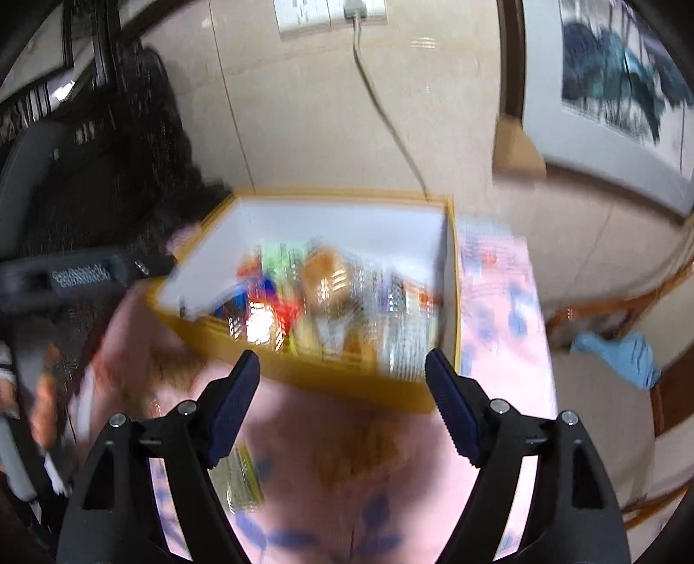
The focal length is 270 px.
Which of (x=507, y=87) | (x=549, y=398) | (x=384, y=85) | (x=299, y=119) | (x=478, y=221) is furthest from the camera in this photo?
(x=478, y=221)

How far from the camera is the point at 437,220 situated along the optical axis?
0.322 metres

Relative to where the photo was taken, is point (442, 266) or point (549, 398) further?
point (442, 266)

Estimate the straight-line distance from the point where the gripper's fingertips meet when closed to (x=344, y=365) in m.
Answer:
0.054

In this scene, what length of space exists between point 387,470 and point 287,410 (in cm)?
12.7

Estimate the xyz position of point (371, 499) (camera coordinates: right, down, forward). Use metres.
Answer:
(0.027, 0.207, 0.195)

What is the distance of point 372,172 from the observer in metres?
0.457

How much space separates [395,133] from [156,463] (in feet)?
1.979

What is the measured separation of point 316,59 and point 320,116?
10.7cm

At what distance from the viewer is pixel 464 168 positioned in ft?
1.333

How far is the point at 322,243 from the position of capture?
411 millimetres

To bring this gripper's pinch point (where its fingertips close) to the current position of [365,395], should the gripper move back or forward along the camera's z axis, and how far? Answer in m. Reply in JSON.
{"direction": "forward", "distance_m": 0.102}

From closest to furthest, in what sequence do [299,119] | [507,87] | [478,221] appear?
[507,87] → [299,119] → [478,221]

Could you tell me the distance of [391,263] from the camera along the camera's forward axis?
398 millimetres

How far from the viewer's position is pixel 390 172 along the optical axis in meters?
0.450

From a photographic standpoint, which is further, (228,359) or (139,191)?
(139,191)

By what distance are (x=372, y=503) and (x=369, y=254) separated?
33.2 cm

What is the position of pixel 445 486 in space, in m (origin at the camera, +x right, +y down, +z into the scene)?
(0.099, 0.198, 0.192)

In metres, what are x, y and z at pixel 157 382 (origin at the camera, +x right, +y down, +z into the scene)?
(-0.247, 0.131, 0.273)

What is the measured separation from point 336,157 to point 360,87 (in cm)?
13.9

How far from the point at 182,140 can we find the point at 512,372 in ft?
2.093

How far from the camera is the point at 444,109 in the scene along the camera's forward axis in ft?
1.113

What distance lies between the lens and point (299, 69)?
330 millimetres

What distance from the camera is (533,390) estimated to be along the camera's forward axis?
0.237m

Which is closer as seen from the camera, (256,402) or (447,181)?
(256,402)

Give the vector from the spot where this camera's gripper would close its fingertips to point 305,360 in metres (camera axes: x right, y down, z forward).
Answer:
(-0.029, 0.020, 0.061)

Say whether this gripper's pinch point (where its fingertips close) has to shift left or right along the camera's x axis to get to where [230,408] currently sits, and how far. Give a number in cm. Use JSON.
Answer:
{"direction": "left", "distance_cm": 4.1}
